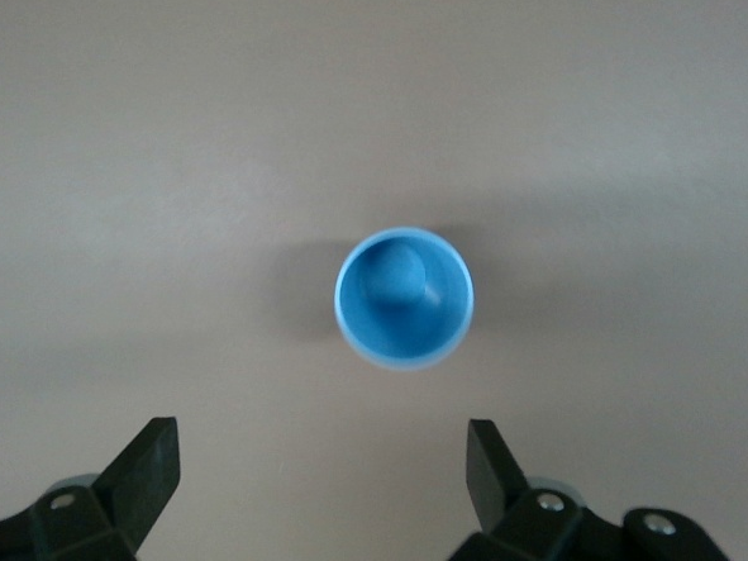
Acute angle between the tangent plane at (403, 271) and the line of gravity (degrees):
88
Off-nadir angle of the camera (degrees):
8
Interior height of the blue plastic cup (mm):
100
